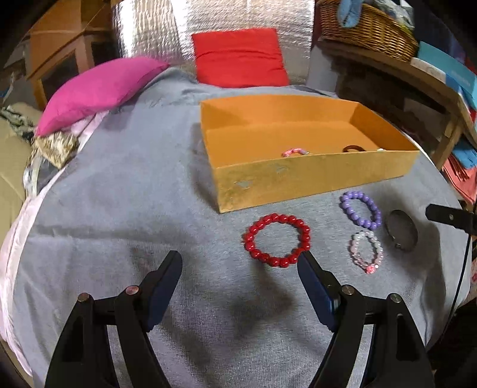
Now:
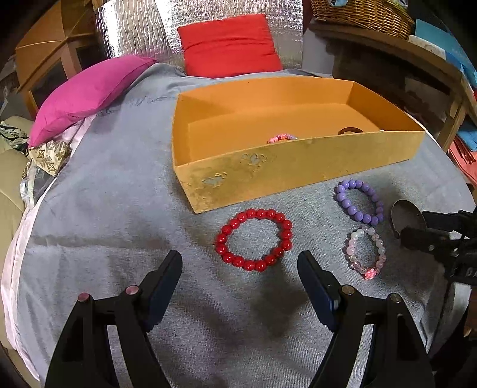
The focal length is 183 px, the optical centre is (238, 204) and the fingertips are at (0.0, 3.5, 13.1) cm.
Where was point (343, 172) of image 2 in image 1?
[347, 185]
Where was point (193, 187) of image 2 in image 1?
[226, 187]
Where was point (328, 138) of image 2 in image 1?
[338, 155]
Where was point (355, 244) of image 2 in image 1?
[358, 244]
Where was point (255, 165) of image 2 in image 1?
[280, 173]
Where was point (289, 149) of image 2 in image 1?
[307, 162]
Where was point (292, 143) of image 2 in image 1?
[310, 157]
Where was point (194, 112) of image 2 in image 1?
[213, 120]
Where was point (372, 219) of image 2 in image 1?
[372, 224]
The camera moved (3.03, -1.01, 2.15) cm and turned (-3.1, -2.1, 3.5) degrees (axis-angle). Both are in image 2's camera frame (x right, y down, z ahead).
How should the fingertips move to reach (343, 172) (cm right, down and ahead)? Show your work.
Same point in image 1: (347, 185)
Lens distortion: too large to triangulate
Depth ≈ 18.2 cm
Right of the camera ≈ 12.0 cm
Down from the camera ≈ -3.6 cm
Offset = (right, down, depth) - fingertips = (12.0, -3.6, 18.2) - (0.0, 3.5, 13.1) = (12.0, -7.1, 5.1) cm
Would the fingertips close on that exact spot? no
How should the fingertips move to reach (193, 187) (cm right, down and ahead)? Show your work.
Same point in image 1: (226, 187)
Lens distortion: small
Corrected for the turn = (226, 187) rotated by (3.1, 2.1, -3.5) degrees = (231, 178)
Parallax in x = 231 - 193 = 38 px
Pixels from centre = 231 - 238 = -7 px
Depth = (focal length · move right - pixels from centre · move ahead) / parallax = (183 · 3.03 - (-7) · 2.15) / 38 = (554.49 - (-15.05)) / 38 = 569.54 / 38 = 15.0 cm
Right of the camera ≈ -3.8 cm
Down from the camera ≈ -1.5 cm
Offset = (right, down, depth) - fingertips = (-3.8, -1.5, 15.0) - (0.0, 3.5, 13.1) = (-3.8, -5.0, 1.9) cm
Would the fingertips close on that exact spot? no
